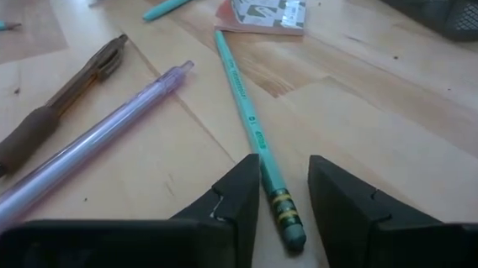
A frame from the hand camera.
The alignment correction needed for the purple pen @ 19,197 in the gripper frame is 3.6 inches to the left and 0.0 inches down.
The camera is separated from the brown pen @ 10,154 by 4.1 inches.
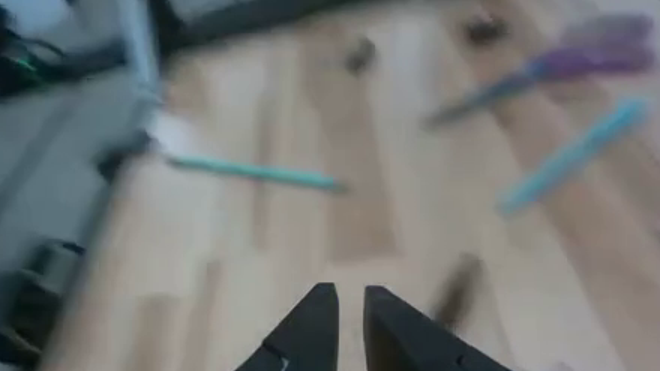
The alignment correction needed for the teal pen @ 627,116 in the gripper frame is 8.2 inches to the right and 0.2 inches up.
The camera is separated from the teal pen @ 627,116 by 13.0 inches.
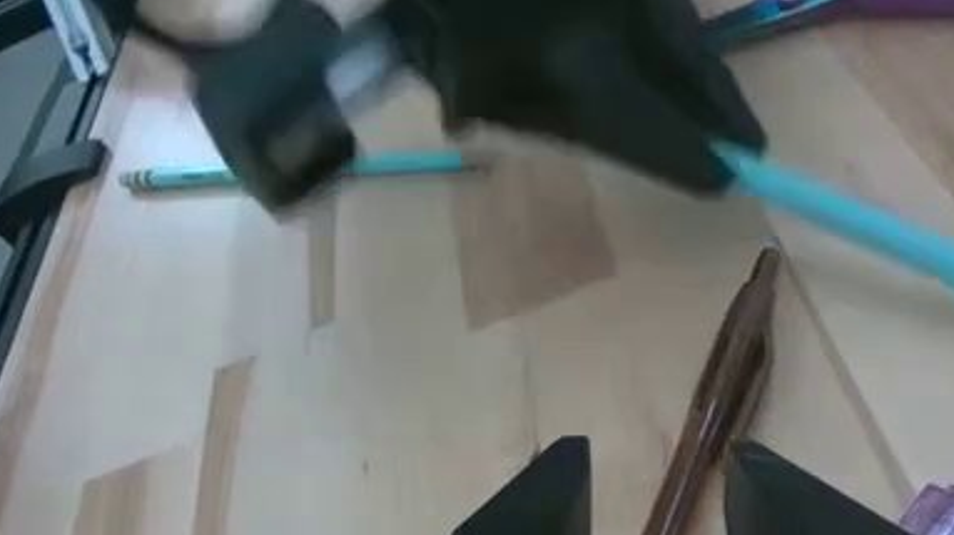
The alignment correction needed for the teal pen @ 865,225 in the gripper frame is 2.2 inches to the right and 0.5 inches up.
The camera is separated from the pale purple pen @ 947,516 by 6.1 inches.
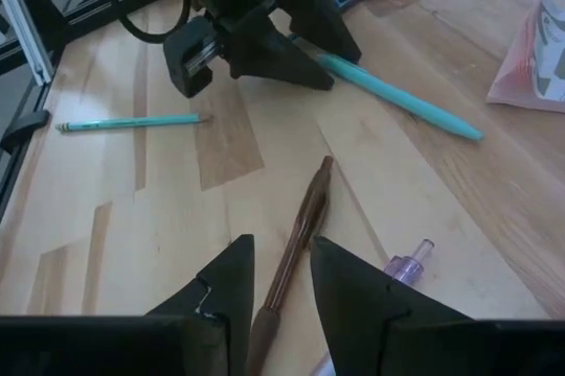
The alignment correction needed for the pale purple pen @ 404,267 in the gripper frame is 2.3 inches to the right and 1.3 inches down.
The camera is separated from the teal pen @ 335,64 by 10.0 inches.
